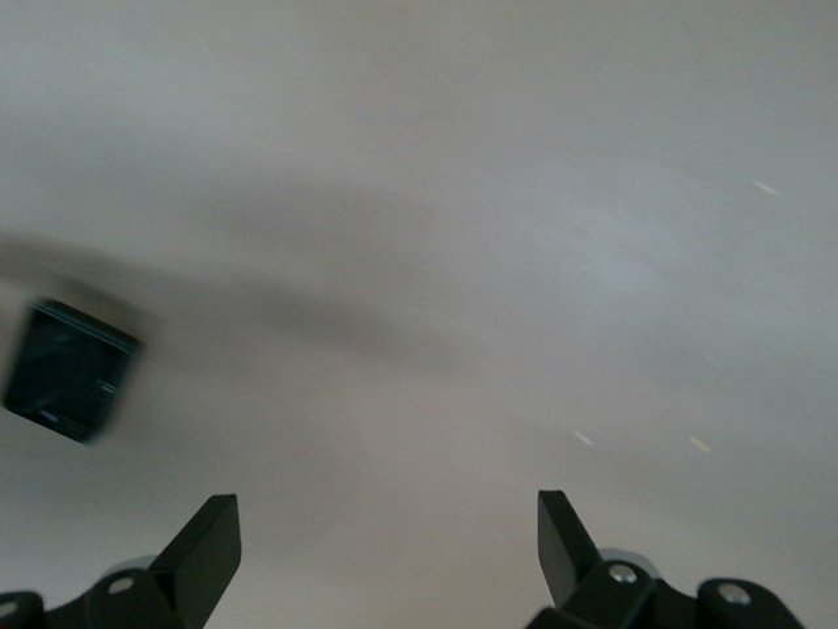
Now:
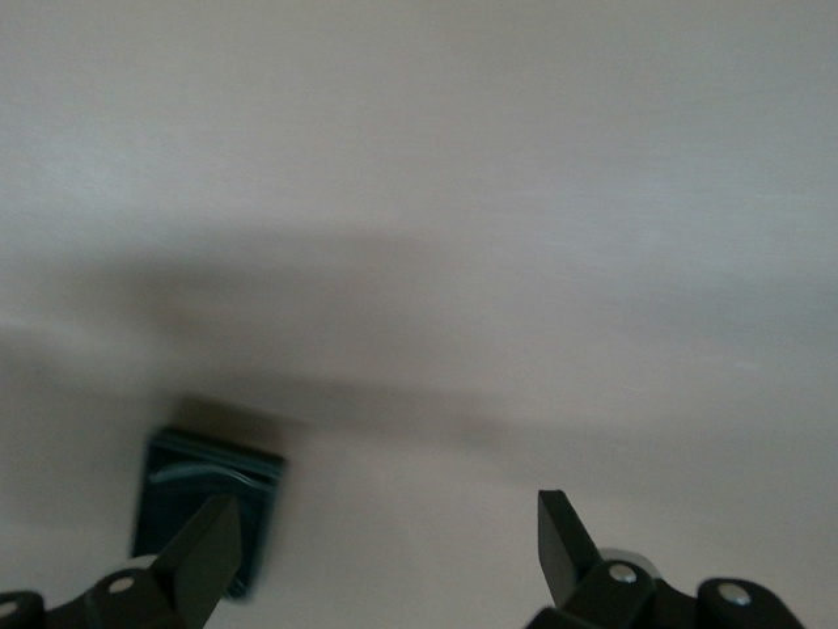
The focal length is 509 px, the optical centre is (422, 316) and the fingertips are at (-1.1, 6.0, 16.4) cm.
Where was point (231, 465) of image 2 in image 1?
[97, 338]
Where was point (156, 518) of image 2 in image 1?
[28, 368]
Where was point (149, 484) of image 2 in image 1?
[28, 341]
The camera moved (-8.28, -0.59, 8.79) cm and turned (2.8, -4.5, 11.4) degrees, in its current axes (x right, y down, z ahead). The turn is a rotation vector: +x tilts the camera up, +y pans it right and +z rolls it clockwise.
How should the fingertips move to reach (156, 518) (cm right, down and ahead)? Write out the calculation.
Same point in image 1: (28, 368)
Lens distortion: small
With the camera's turn undone = (28, 368) rotated by (-2.8, 4.5, -11.4) degrees = (104, 459)
Parallax in y = 459 - 518 = -59 px
Pixels from centre = 459 - 316 = 143 px
Depth = (focal length · move down - pixels from centre · move ahead) / parallax = (509 · (-0.59) - 143 · 8.79) / (-59) = (-300.31 - 1256.97) / (-59) = -1557.28 / (-59) = 26.4 cm
Right of the camera ≈ -14.0 cm
Down from the camera ≈ 10.6 cm
Offset = (right, down, depth) - fingertips = (-14.0, 10.6, 26.4) - (-1.1, 6.0, 16.4) = (-12.9, 4.6, 10.0) cm
Would the fingertips close on that exact spot? no
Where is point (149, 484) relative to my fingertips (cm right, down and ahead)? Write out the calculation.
Same point in image 1: (28, 341)
Lens distortion: small
With the camera's turn undone = (28, 341) rotated by (-2.8, 4.5, -11.4) degrees = (100, 434)
Parallax in y = 434 - 484 = -50 px
Pixels from centre = 434 - 316 = 118 px
Depth = (focal length · move down - pixels from centre · move ahead) / parallax = (509 · (-0.59) - 118 · 8.79) / (-50) = (-300.31 - 1037.22) / (-50) = -1337.53 / (-50) = 26.8 cm
Right of the camera = (x - centre x) · depth / focal length = (149 - 422) · 26.8 / 509 = -14.4 cm
Down from the camera = (y - centre y) · depth / focal length = (484 - 316) · 26.8 / 509 = 8.8 cm
Offset = (right, down, depth) - fingertips = (-14.4, 8.8, 26.8) - (-1.1, 6.0, 16.4) = (-13.3, 2.8, 10.4) cm
Would the fingertips close on that exact spot? no
